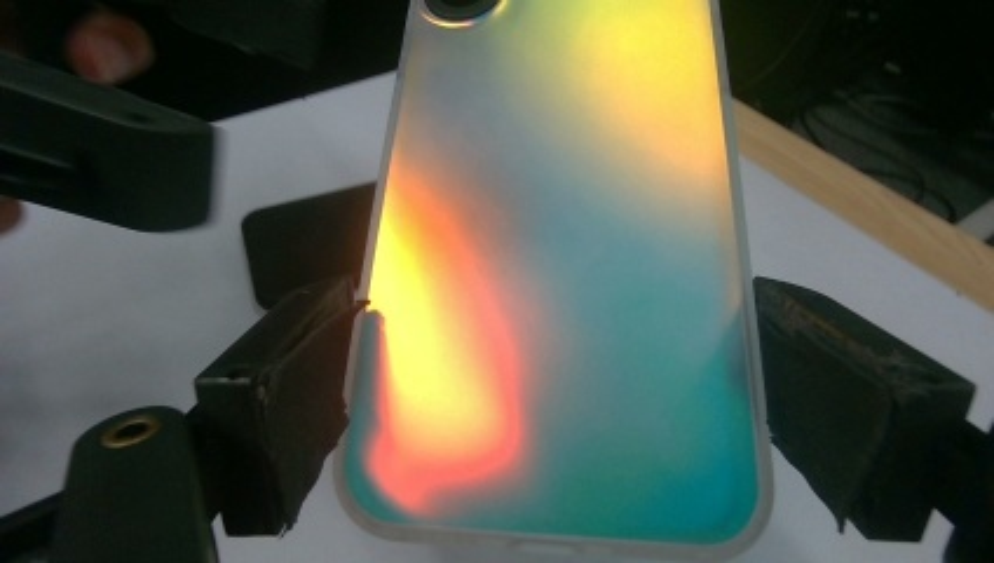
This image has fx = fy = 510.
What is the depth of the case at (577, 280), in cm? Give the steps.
Actual size ≈ 6.7 cm
Edges: (364, 280), (751, 280)
Size in pixels = 751 − 364 = 387 px
Distance = focal length × actual size / size in pixels = 510 × 6.7 / 387 = 8.8 cm
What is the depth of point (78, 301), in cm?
27.1
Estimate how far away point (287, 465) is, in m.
0.064
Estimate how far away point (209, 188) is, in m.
0.093
